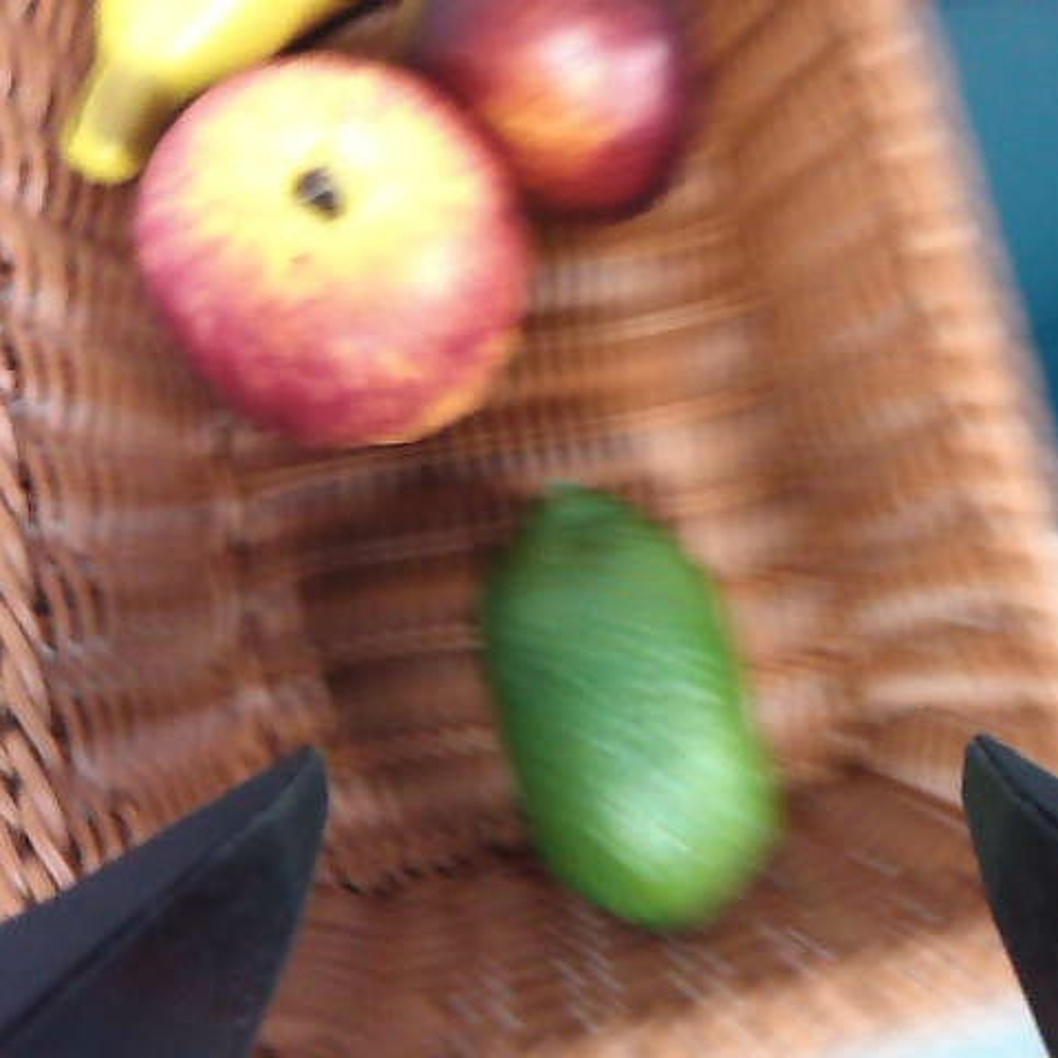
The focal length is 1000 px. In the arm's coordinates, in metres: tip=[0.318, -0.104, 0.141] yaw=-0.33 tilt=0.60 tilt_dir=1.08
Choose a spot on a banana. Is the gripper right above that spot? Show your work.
Banana: at (157, 67)
Where the gripper would land: (620, 768)
Error right in the picture ~ -0.093 m
Error up in the picture ~ 0.137 m
Picture right, in the arm's axes = (cos(yaw), sin(yaw)) = (cos(-0.33), sin(-0.33)) = (0.946, -0.324)
Picture up, in the arm's axes = (-sin(yaw), cos(yaw)) = (0.324, 0.946)
Move = error right * picture right + error up * picture up = -0.093 * (0.946, -0.324) + 0.137 * (0.324, 0.946) = (-0.044, 0.160) m
Target = tip + move = (0.318, -0.104) + (-0.044, 0.160) = (0.274, 0.056) m
Distance to move = sqrt((-0.044)**2 + 0.160**2) = 0.166 m
Lined up (within 0.02 m)? 0.166 >= 0.02, so no
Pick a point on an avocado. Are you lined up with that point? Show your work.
Avocado: at (627, 704)
Where the gripper would land: (620, 768)
Error right in the picture ~ 0.001 m
Error up in the picture ~ 0.012 m
Picture right, in the arm's axes = (cos(yaw), sin(yaw)) = (cos(-0.33), sin(-0.33)) = (0.946, -0.324)
Picture up, in the arm's axes = (-sin(yaw), cos(yaw)) = (0.324, 0.946)
Move = error right * picture right + error up * picture up = 0.001 * (0.946, -0.324) + 0.012 * (0.324, 0.946) = (0.005, 0.011) m
Target = tip + move = (0.318, -0.104) + (0.005, 0.011) = (0.323, -0.093) m
Distance to move = sqrt(0.005**2 + 0.011**2) = 0.012 m
Lined up (within 0.02 m)? 0.012 < 0.02, so yes
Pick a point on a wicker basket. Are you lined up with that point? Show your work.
Wicker basket: at (856, 439)
Where the gripper would land: (620, 768)
Error right in the picture ~ 0.056 m
Error up in the picture ~ 0.073 m
Picture right, in the arm's axes = (cos(yaw), sin(yaw)) = (cos(-0.33), sin(-0.33)) = (0.946, -0.324)
Picture up, in the arm's axes = (-sin(yaw), cos(yaw)) = (0.324, 0.946)
Move = error right * picture right + error up * picture up = 0.056 * (0.946, -0.324) + 0.073 * (0.324, 0.946) = (0.077, 0.051) m
Target = tip + move = (0.318, -0.104) + (0.077, 0.051) = (0.395, -0.053) m
Distance to move = sqrt(0.077**2 + 0.051**2) = 0.092 m
Lined up (within 0.02 m)? 0.092 >= 0.02, so no
